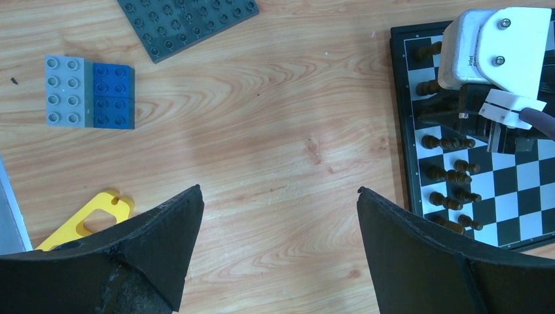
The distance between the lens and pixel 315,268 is 357 mm.
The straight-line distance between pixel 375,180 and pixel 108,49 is 340 mm.
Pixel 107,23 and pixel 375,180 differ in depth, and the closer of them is pixel 107,23.
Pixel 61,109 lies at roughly 256 mm from the camera.
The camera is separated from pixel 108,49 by 293 mm.
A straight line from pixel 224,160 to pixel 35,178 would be 195 mm long.
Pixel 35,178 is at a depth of 292 mm.
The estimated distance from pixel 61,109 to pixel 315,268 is 322 mm.
